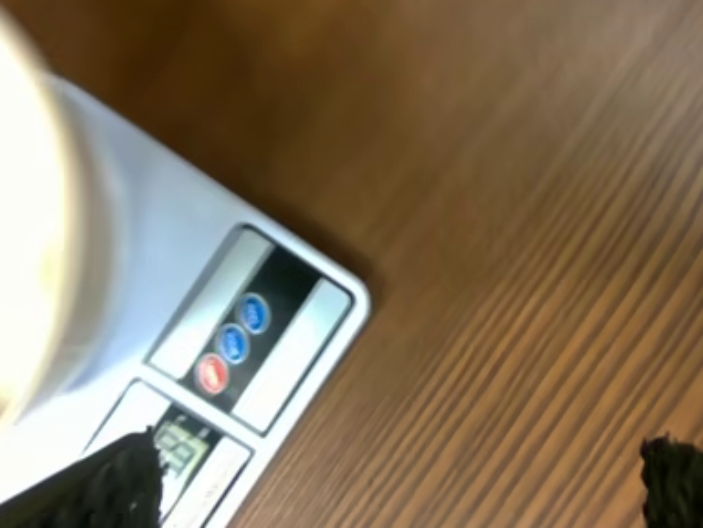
The fingertips would draw even with the scale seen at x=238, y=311 after a forward move of 12.6 centimeters.
The fingertips would draw even with the red button after a forward move of 11.6 centimeters.
Lining my fingers up with the scale takes a sideways move of 6.9 centimeters left.
